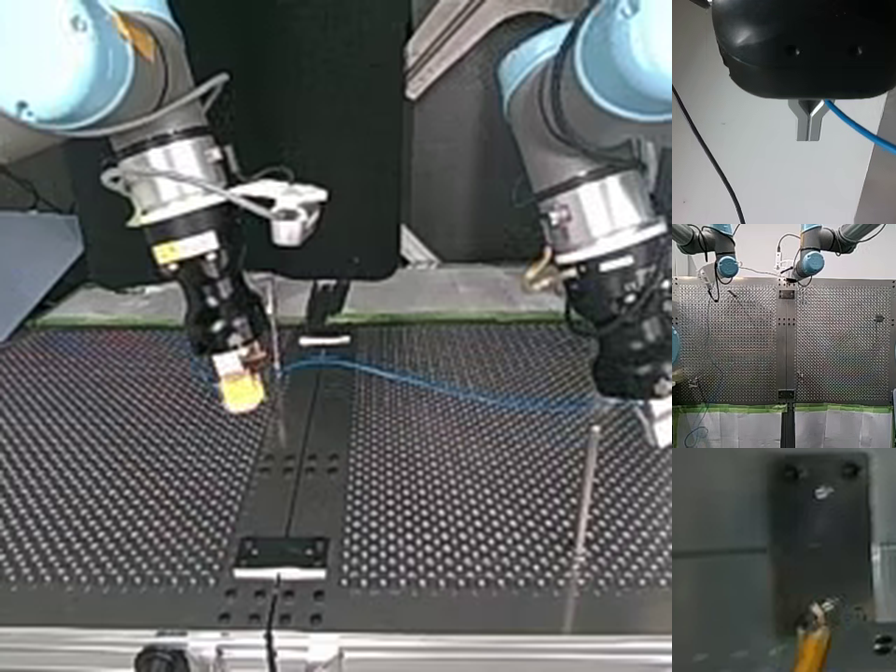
Estimate how far from the lens the spot at <834, 541> is. Report lengths in centimeters. Roughly is fine. Digits only.
37
Need depth of the spot at <816, 603> from the camera. Report lengths in centimeters. Roughly is fine. Digits only.
38
Give the depth of the spot at <754, 566> relative to the camera. Report lengths in centimeters. Roughly is fine. Digits only.
38
How far away does the spot at <679, 608> sit from the point where this was shot (centimeters)? Roughly is fine. Digits only.
39
Next, the distance between the spot at <679, 608> and the spot at <746, 481>. Report lengths in centimeters. Roughly is fine. Digits only.
8
